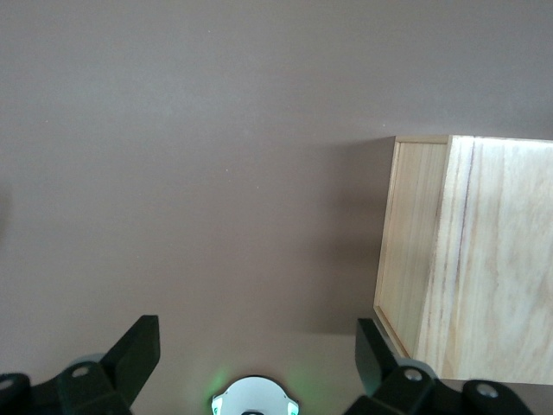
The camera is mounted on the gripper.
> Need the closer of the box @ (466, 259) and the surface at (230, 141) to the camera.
box @ (466, 259)
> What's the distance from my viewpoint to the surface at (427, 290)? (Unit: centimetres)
45.6
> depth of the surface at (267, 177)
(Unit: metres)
0.640
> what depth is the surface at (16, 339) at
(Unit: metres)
0.712
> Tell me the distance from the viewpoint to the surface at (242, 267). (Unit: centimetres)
67.7
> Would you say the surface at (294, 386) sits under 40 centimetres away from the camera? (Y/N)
N.
